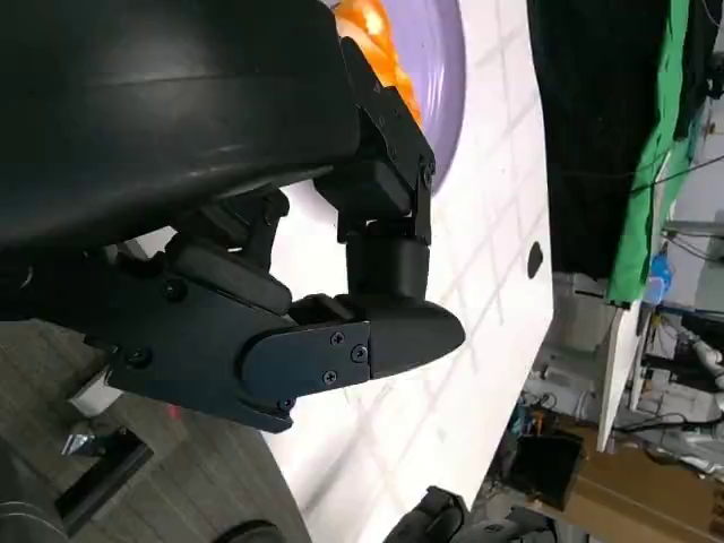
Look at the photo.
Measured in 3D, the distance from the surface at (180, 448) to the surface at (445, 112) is 299 mm.
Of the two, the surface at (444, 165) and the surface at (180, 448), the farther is the surface at (444, 165).
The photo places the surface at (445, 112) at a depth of 353 mm.
